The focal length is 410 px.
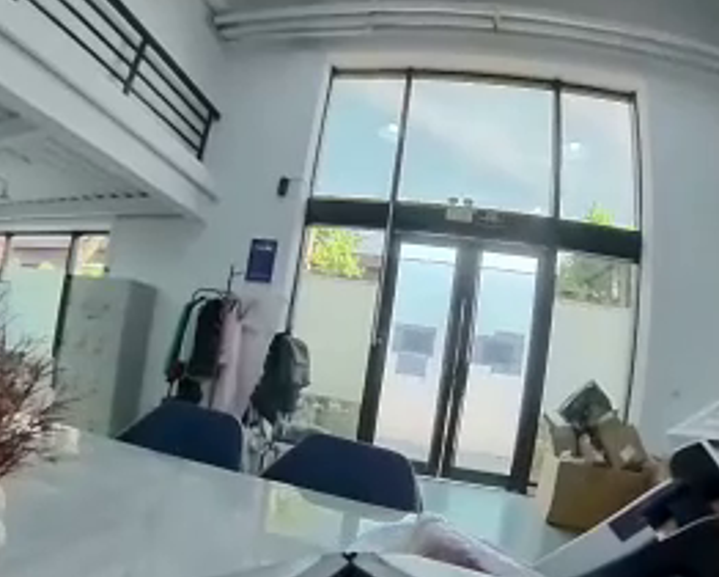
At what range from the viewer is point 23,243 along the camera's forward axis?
16.096 ft

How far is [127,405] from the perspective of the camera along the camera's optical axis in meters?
3.859

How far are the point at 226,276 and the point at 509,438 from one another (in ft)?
10.841

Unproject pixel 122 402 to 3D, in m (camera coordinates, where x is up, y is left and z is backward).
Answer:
(-1.124, 2.455, -3.796)

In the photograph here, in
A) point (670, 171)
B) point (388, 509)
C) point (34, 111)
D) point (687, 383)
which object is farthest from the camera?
point (670, 171)

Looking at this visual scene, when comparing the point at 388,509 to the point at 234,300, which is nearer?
the point at 388,509

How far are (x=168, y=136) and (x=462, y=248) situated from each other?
3.067 meters

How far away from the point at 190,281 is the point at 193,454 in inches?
144.50

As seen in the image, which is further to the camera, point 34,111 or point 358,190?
point 358,190

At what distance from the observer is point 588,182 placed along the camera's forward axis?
417.4 cm

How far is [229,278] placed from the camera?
3.876m

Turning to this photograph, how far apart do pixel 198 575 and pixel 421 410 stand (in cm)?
372.4

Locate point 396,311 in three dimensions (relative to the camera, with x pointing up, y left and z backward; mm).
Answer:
(-231, -375, -4187)

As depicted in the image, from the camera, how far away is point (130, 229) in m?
4.613

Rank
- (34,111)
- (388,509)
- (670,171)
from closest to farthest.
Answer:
(388,509), (34,111), (670,171)

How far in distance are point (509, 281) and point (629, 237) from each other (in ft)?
4.522

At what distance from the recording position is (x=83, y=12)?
8.816ft

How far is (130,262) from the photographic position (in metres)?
4.503

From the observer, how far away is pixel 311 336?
4.232m

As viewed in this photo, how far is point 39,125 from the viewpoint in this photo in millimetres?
2563

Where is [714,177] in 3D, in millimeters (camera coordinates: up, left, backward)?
(1296, -3742, -3688)

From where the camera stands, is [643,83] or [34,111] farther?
[643,83]

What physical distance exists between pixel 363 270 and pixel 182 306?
1.974 m
